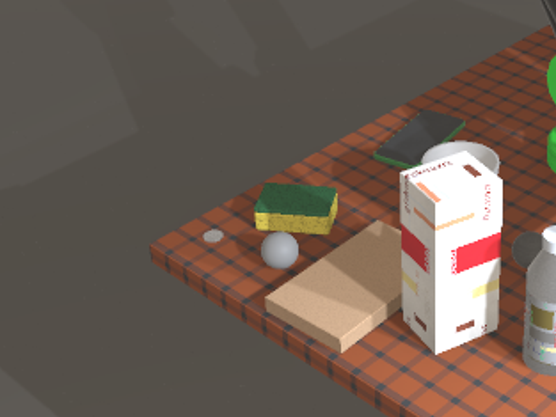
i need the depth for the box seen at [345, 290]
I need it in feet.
Roughly 4.1 ft
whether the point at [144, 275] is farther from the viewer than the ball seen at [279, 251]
Yes
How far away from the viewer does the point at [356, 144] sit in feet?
Roughly 5.1 ft
